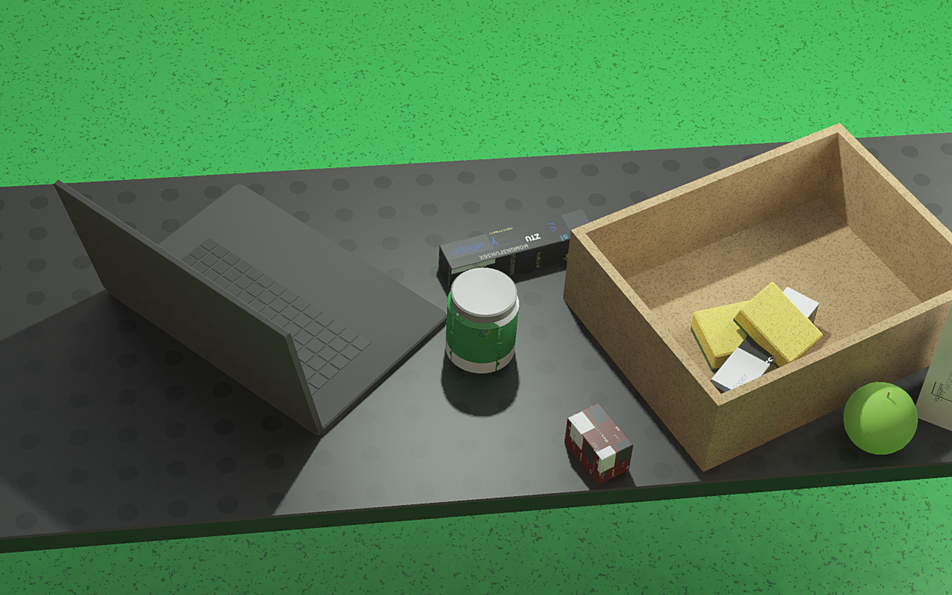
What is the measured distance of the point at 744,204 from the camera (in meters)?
2.294

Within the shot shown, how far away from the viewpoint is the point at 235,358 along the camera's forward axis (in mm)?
2072

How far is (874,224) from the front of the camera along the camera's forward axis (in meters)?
2.295

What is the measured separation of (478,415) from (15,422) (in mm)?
527

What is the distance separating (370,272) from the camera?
2.245 metres

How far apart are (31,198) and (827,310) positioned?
100.6 centimetres

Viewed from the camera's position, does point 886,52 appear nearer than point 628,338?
No

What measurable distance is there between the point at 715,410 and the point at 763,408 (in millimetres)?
78

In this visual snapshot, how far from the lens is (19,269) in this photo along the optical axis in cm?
223.9

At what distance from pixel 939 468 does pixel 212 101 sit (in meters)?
1.698

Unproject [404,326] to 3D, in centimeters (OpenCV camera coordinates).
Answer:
(-8.6, 3.4, 219.0)

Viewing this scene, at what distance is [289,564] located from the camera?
2.689 metres

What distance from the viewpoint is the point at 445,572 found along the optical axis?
2.692 metres

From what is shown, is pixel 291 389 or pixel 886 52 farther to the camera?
pixel 886 52

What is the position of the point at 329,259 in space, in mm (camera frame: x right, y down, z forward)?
(-181, -46, 2256)

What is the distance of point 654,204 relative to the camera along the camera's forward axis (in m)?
2.192

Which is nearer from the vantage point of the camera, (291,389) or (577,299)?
(291,389)

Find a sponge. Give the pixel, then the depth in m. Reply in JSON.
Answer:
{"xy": [777, 325], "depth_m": 2.137}
